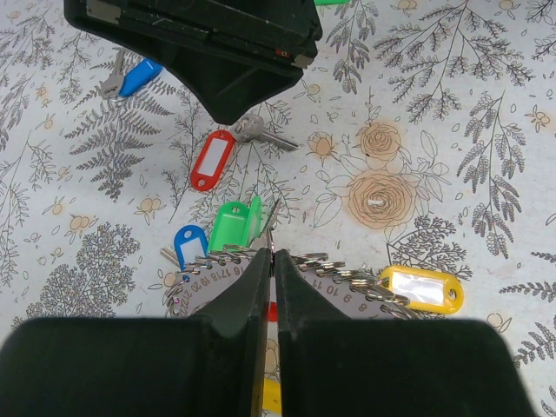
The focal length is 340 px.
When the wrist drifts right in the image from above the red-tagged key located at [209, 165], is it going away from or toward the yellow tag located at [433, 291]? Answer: toward
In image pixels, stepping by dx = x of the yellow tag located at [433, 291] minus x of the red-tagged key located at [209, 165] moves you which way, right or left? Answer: right
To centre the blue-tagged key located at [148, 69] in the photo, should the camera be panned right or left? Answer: left
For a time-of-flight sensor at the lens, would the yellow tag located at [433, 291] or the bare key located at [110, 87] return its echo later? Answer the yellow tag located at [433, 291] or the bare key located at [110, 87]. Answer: the bare key
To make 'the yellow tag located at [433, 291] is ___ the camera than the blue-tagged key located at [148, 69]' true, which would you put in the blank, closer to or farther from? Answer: closer to
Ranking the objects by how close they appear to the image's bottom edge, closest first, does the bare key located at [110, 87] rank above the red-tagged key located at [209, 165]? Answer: no
